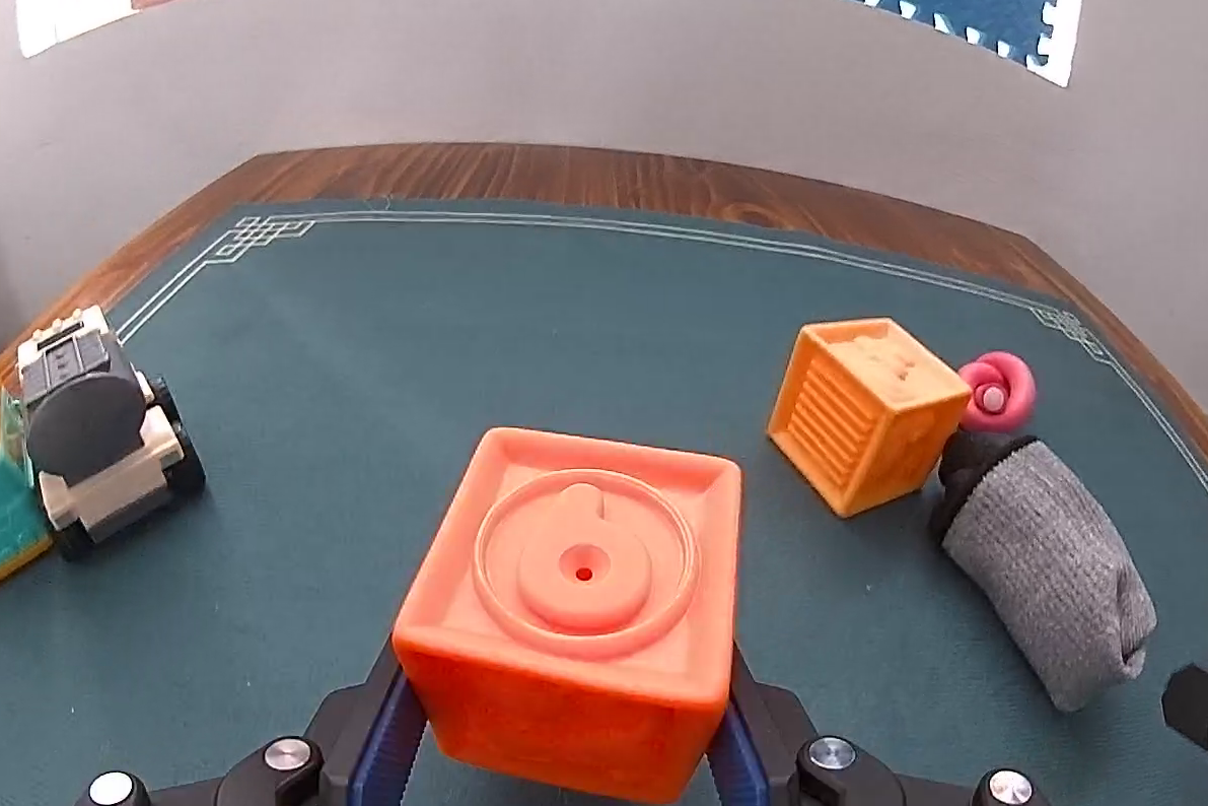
### If the orange cube at pixel [868, 409] were slid straight up to the top edge of the photo, would it still be in the left half?
no

### After a left-right flip of the picture, where would the orange-red embossed toy cube at pixel [570, 606] sit relative to the orange cube at pixel [868, 409]: left or right?
right

### Would a block dropped immediately to the image-right of the grey sock at pixel [1020, 524] crowd the space between the grey sock at pixel [1020, 524] and the orange-red embossed toy cube at pixel [570, 606]?
no

### If the camera moved only as far as the orange-red embossed toy cube at pixel [570, 606] is away, would it still fall short of the orange cube at pixel [868, 409]?
yes

### If the items were listed from top to bottom as they appear in the image, would the orange cube at pixel [868, 409] come after the orange-red embossed toy cube at pixel [570, 606]?
no

